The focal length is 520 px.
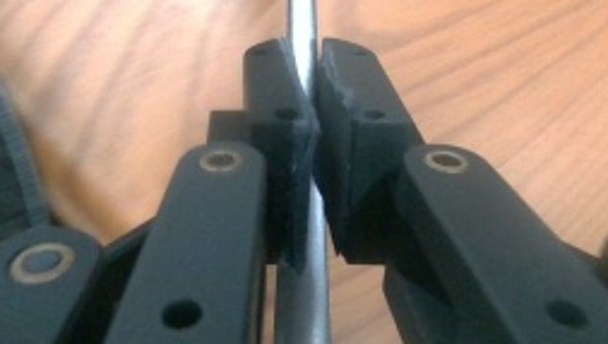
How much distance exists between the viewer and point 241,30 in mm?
131

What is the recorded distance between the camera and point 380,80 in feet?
0.313

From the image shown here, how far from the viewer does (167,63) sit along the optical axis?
0.126m

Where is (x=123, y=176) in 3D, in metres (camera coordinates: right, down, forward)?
(-0.044, 0.001, 0.124)

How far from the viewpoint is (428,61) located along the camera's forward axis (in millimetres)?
144

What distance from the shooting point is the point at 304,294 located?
9.5 centimetres

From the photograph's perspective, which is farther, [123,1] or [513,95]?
[513,95]

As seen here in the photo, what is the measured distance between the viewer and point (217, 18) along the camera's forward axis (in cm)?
12.9

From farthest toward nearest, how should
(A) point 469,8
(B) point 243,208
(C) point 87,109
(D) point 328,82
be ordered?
(A) point 469,8 > (C) point 87,109 > (D) point 328,82 > (B) point 243,208

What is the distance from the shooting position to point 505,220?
6.9cm

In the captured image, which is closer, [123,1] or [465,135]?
[123,1]

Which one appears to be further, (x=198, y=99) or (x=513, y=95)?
(x=513, y=95)

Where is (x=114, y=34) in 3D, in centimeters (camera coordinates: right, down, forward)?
(-4.7, -3.4, 12.3)

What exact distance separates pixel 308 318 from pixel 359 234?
0.059ft

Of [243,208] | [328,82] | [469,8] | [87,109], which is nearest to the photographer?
[243,208]

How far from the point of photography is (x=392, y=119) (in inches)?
3.30

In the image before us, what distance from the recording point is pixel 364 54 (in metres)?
0.106

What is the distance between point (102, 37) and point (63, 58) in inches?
0.41

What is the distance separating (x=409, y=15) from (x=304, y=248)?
0.079m

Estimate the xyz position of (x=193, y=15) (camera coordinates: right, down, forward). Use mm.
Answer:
(-28, -39, 128)

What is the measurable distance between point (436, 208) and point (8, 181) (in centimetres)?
8.3

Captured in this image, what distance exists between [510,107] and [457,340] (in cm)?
10.0
